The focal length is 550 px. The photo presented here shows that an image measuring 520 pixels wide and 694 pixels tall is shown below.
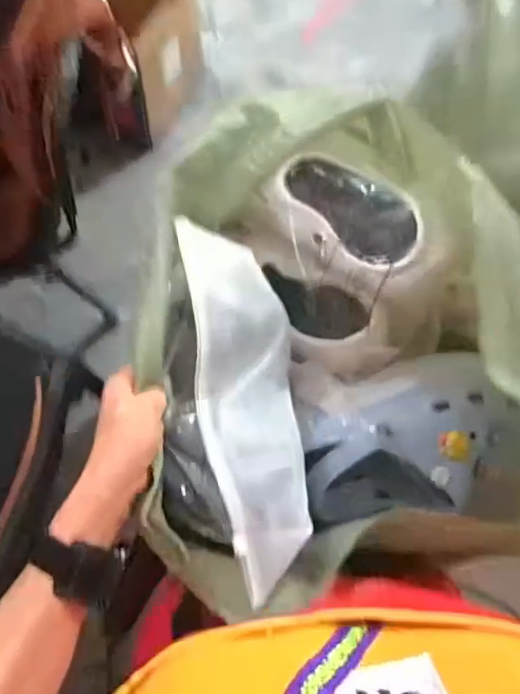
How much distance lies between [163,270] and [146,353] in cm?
7.2

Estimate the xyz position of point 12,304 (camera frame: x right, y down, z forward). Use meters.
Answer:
(-0.601, -0.106, 1.289)

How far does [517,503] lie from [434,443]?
107mm

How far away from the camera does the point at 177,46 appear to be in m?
1.40

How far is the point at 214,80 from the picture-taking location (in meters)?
1.65

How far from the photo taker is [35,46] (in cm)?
75.5

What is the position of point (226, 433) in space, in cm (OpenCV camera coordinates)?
(-2.7, 6.4, 42.3)

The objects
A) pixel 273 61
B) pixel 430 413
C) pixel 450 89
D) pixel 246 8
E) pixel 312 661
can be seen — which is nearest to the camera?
pixel 312 661

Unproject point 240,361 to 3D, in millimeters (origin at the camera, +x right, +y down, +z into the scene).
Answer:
(-18, 10, 467)

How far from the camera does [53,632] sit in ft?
1.17

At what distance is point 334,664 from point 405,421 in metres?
0.30

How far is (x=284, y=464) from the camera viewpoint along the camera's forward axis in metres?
0.42

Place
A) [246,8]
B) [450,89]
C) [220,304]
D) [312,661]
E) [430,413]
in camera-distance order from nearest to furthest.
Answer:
[312,661], [220,304], [430,413], [450,89], [246,8]

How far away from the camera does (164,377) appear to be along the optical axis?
44.5 cm

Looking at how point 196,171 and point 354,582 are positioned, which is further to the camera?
point 196,171

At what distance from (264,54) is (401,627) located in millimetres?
1917

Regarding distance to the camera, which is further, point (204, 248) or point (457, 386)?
point (457, 386)

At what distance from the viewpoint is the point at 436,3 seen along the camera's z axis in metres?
2.10

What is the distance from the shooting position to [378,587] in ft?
1.28

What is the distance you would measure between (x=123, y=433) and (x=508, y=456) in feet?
1.18

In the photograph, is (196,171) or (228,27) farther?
(228,27)

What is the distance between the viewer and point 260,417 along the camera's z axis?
0.44 m

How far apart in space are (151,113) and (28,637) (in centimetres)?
138.9
